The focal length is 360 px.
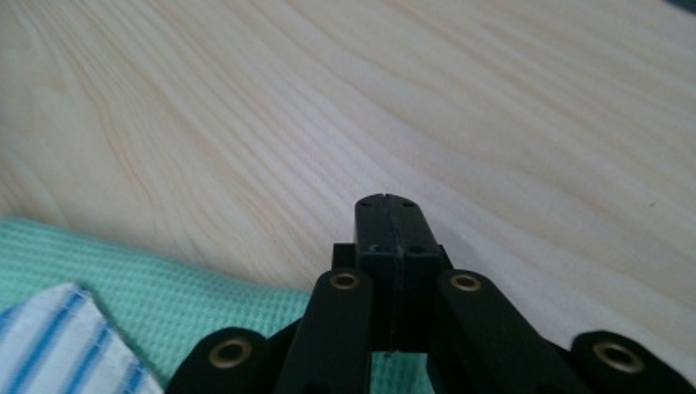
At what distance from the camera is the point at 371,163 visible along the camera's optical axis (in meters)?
0.143

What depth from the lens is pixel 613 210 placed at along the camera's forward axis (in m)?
0.130

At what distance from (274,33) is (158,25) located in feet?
0.202

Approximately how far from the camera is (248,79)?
0.163 meters

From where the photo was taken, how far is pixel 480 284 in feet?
0.222

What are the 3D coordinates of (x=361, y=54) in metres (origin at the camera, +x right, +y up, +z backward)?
(0.007, 0.066, -0.166)

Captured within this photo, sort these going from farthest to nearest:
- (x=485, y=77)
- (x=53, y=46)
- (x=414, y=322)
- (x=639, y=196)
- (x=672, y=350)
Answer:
(x=53, y=46) → (x=485, y=77) → (x=639, y=196) → (x=672, y=350) → (x=414, y=322)

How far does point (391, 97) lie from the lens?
0.509 feet

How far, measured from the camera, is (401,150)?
0.145 meters

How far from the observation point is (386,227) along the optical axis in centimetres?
8.2

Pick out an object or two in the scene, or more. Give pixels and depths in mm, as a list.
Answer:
- green cloth (123, 263): 130 mm

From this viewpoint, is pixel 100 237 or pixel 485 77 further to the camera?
pixel 485 77

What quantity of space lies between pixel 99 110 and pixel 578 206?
0.672 ft

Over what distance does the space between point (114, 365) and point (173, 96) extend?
111 millimetres

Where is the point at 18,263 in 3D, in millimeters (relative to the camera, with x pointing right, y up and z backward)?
(-121, -25, -131)

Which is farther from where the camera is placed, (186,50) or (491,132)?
(186,50)

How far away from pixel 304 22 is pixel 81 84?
0.361 ft

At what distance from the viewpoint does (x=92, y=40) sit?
179mm
